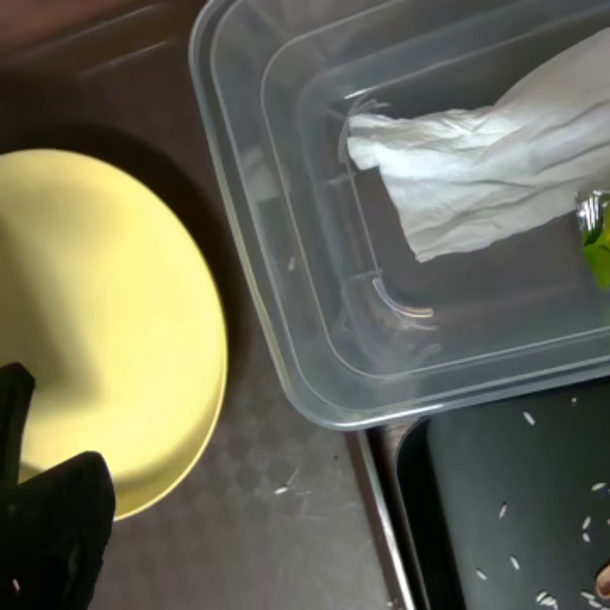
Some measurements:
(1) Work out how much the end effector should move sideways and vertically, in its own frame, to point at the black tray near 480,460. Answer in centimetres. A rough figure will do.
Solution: 5 centimetres to the right, 11 centimetres down.
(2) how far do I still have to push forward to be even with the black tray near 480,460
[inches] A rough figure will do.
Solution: 5 inches.
